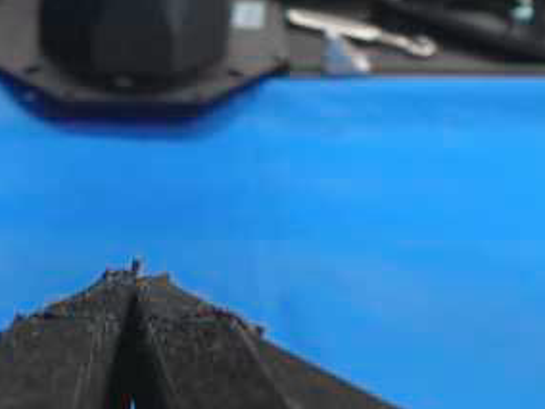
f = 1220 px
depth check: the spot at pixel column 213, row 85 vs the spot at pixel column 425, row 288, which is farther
the spot at pixel column 213, row 85

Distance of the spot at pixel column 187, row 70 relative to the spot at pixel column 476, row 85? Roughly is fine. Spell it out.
nineteen centimetres

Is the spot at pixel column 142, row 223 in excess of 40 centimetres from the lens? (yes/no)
yes

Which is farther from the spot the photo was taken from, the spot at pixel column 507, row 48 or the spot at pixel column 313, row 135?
the spot at pixel column 507, row 48

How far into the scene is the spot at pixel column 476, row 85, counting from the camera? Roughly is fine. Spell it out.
eighty-two centimetres

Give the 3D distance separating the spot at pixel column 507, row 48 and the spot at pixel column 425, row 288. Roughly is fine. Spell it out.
thirty-two centimetres

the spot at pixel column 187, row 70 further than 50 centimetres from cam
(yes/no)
yes

